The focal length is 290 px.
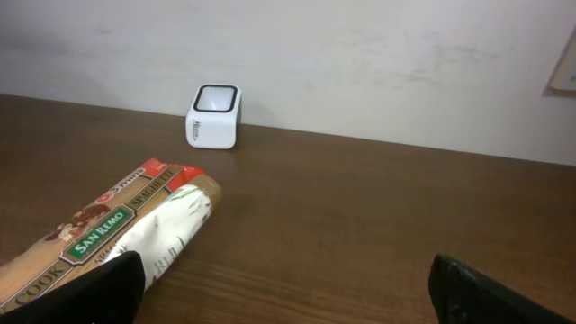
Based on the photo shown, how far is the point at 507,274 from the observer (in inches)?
12.62

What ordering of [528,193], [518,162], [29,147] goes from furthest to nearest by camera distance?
[518,162]
[29,147]
[528,193]

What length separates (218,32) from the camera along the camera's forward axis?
0.58m

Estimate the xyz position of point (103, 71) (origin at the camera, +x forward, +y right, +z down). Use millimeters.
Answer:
(670, -422, -207)

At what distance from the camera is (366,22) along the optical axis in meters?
0.52

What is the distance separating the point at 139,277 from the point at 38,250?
257 mm

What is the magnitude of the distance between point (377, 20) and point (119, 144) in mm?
522

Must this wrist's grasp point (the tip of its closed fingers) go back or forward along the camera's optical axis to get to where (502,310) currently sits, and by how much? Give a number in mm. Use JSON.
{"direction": "back", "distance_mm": 31}

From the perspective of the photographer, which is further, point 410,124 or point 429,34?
point 410,124

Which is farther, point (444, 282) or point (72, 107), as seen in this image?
point (72, 107)

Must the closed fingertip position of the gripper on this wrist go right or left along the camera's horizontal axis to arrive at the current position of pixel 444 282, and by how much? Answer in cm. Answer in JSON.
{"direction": "right", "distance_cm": 4.7}

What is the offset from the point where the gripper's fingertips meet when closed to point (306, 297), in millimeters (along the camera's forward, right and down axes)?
(185, 20, 96)

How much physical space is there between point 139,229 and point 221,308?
10.6 cm

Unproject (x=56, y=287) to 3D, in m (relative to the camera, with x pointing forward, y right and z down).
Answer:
(0.241, -0.191, 0.106)

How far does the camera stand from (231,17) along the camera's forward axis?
1.844 feet

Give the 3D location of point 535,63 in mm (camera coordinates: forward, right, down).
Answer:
(498, 432, -168)

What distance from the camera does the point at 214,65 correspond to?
612 mm

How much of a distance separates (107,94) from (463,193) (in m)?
0.78

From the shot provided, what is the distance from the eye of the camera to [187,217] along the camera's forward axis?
31.8cm

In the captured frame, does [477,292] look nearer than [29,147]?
Yes

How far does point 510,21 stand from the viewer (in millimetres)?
477

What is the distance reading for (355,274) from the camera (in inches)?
12.14

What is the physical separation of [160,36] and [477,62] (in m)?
0.61

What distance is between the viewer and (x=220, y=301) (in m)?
0.27

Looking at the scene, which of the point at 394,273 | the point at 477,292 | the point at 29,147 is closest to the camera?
the point at 477,292

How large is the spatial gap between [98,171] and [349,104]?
0.47 m

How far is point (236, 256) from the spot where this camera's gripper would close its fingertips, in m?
0.24
